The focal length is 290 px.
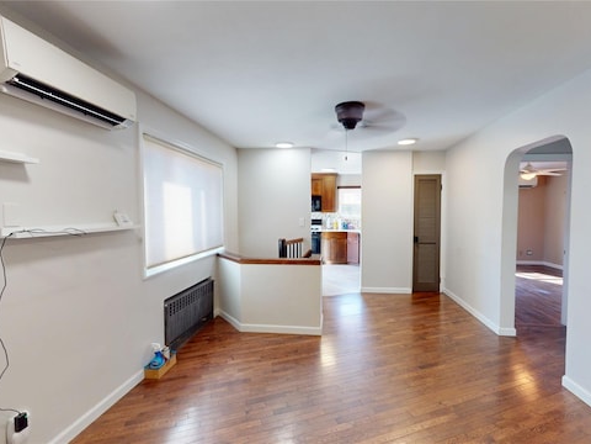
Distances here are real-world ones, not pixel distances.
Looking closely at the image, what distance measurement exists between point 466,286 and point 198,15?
4.33 m

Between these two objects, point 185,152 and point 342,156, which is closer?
point 185,152

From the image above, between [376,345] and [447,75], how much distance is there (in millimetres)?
2521

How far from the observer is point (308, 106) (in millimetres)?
2678

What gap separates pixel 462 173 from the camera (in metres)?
4.05

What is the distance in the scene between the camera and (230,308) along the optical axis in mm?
3672

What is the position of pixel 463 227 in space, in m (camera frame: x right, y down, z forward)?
(2.45, 0.08, 4.07)

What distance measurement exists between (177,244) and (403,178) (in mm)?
3595

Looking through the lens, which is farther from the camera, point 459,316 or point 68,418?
point 459,316

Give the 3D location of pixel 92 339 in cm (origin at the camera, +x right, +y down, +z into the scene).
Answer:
(-132, 77, 195)

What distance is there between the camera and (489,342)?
9.70 ft

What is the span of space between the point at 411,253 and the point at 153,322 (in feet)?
12.8

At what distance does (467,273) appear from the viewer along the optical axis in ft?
13.0

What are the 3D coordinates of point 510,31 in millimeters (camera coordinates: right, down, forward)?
(1177, -1038, 1518)

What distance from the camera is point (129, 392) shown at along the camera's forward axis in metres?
2.25

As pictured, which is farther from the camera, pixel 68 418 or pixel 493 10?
pixel 68 418

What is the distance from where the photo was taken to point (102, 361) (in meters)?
2.03

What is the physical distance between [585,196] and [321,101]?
7.01 feet

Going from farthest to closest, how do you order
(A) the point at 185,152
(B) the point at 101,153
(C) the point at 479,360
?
(A) the point at 185,152 > (C) the point at 479,360 > (B) the point at 101,153

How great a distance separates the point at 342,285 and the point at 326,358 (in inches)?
107

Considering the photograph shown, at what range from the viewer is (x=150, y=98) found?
2513 mm

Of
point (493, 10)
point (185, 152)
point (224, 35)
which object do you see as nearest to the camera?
point (493, 10)

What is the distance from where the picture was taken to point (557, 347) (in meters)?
2.81
